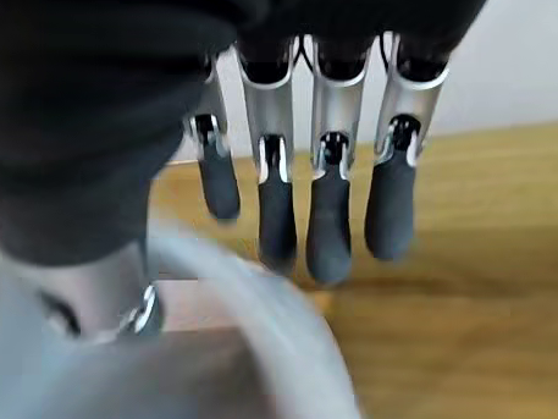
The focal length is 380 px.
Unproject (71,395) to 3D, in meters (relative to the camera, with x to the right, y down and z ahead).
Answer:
(-0.093, 0.083, 0.162)

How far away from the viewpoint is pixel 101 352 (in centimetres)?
18.1

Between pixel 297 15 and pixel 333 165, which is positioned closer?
pixel 297 15

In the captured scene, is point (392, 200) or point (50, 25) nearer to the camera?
point (50, 25)

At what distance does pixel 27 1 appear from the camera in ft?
0.164

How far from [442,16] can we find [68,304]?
4.31 inches

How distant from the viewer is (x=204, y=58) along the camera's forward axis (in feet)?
0.215

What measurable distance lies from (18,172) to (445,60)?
10.8 centimetres

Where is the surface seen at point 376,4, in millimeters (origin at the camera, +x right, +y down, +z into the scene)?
(17, -35, 69)

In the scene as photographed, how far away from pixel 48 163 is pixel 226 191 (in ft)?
0.321

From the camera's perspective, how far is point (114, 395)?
0.163 m

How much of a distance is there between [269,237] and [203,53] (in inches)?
4.33

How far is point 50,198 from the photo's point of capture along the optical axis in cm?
7.5

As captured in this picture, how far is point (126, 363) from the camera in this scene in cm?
17.8

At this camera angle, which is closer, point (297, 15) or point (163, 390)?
point (297, 15)

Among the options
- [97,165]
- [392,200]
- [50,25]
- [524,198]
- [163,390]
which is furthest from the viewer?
[524,198]

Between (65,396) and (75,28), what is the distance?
167 mm

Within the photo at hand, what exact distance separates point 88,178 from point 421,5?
2.70 inches

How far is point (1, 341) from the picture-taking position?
0.164 m

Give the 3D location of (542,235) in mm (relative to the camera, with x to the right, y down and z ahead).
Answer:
(132, 13, 200)

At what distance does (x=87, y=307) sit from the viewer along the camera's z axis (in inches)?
4.00

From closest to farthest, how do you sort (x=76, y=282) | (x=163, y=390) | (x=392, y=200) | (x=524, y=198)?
(x=76, y=282), (x=392, y=200), (x=163, y=390), (x=524, y=198)

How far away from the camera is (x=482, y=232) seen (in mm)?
208
